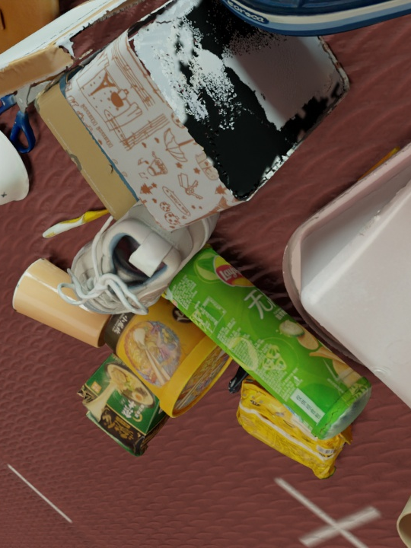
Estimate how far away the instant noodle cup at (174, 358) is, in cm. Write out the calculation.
Edge pixels: (110, 317), (196, 403)
Physical size: about 13.4 cm
Size in pixels = sqrt((196 - 110)^2 + (403 - 317)^2) = 122 px
Focal length: about 700 px
Distance = focal length * physical size / size in pixels = 700 * 13.4 / 122 = 76.9 cm
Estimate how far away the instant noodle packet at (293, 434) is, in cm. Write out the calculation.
Edge pixels: (240, 386), (351, 441)
Physical size: about 13.7 cm
Size in pixels = sqrt((351 - 240)^2 + (441 - 386)^2) = 124 px
Distance = focal length * physical size / size in pixels = 700 * 13.7 / 124 = 77.3 cm
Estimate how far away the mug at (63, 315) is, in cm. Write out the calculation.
Edge pixels: (18, 280), (108, 320)
Physical size: about 12.5 cm
Size in pixels = sqrt((108 - 18)^2 + (320 - 280)^2) = 98 px
Distance = focal length * physical size / size in pixels = 700 * 12.5 / 98 = 89.3 cm
